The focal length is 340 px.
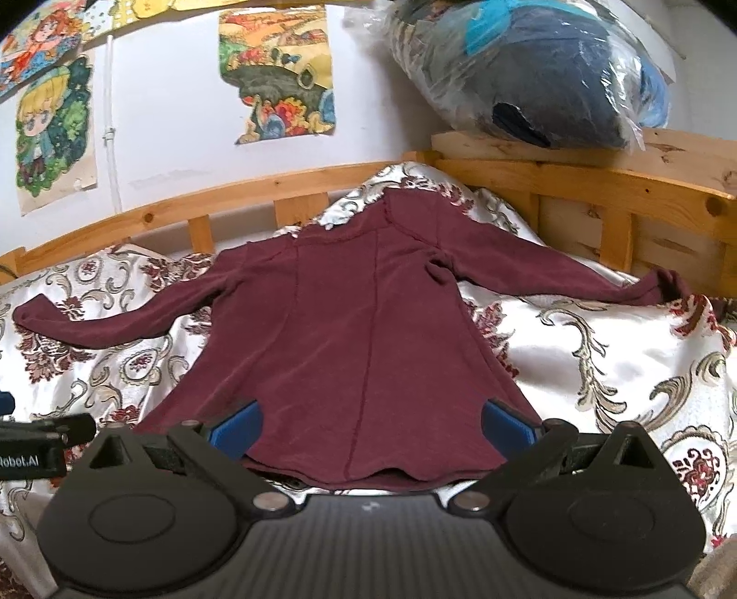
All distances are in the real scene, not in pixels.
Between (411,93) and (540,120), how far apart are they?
51.1 centimetres

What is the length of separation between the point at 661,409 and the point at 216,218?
2.548ft

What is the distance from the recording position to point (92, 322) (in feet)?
1.369

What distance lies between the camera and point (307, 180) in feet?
2.167

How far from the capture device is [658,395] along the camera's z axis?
17.0 cm

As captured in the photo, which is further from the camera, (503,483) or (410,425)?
(410,425)

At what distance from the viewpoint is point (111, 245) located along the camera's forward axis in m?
0.577

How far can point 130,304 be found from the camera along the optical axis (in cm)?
50.0

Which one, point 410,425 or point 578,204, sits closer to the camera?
point 410,425

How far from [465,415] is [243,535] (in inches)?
8.02

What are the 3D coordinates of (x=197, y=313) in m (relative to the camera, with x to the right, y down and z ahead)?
(-0.258, -0.012, 0.458)

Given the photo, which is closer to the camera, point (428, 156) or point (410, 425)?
point (410, 425)

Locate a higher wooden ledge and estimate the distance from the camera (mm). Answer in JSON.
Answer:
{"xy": [599, 161], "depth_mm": 302}

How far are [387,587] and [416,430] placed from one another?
193 millimetres

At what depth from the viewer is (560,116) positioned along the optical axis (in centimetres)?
27.2

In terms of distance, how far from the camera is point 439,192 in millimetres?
533

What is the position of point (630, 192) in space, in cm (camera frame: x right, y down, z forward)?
(27.3, -13.7, 27.1)

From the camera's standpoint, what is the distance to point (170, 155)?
2.021 ft
